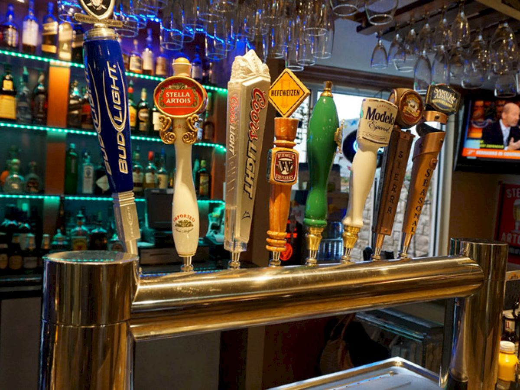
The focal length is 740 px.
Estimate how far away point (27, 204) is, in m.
3.729
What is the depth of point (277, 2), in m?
2.532
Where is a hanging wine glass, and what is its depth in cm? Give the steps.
Pixel: (422, 73)
Endpoints: (420, 94), (424, 49)
Size in pixels = √((424 − 420)² + (94 − 49)²) = 45 px
Real size ≈ 19.6 cm
Distance from the camera = focal length × real size ÷ size in pixels = 740 × 19.6 ÷ 45 = 322.3 cm
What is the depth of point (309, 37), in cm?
267.2
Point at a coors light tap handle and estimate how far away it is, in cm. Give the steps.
Pixel: (242, 148)
Endpoints: (233, 267), (250, 50)
Size in pixels = √((250 − 233)² + (267 − 50)²) = 218 px
Real size ≈ 33.1 cm
Distance from the camera = focal length × real size ÷ size in pixels = 740 × 33.1 ÷ 218 = 112.4 cm
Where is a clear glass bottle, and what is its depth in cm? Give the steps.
Pixel: (24, 99)
Endpoints: (23, 122), (24, 66)
Size in pixels = √((24 − 23)² + (122 − 66)²) = 56 px
Real size ≈ 27.6 cm
Distance from the camera = focal length × real size ÷ size in pixels = 740 × 27.6 ÷ 56 = 364.7 cm
